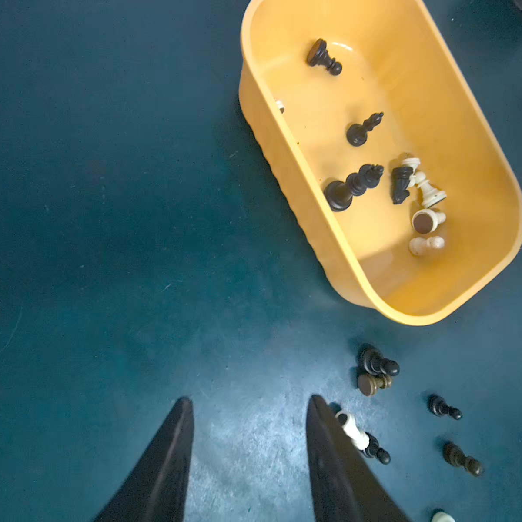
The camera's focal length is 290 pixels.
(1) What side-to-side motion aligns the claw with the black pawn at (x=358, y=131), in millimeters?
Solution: Right 98 millimeters
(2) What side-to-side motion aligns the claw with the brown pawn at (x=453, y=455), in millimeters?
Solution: Right 174 millimeters
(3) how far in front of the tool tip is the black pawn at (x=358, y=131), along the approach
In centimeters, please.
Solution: 21.8 centimeters
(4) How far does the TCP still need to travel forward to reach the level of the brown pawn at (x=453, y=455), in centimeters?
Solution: 8.6 centimeters
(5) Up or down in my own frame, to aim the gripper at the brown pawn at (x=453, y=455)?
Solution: Down
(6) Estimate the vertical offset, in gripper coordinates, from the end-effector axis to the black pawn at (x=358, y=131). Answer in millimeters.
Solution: Up 62 millimeters
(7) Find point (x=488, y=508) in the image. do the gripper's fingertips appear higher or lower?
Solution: Higher
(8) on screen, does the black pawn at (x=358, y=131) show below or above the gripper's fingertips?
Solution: Above
